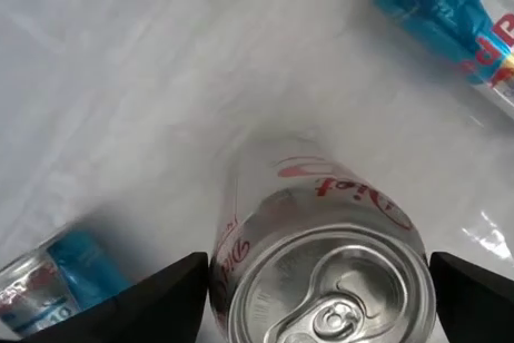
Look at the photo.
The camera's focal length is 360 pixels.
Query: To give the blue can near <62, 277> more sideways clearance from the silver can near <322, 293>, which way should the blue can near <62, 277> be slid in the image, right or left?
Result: left
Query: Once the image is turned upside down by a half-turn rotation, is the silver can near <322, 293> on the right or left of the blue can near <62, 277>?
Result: left
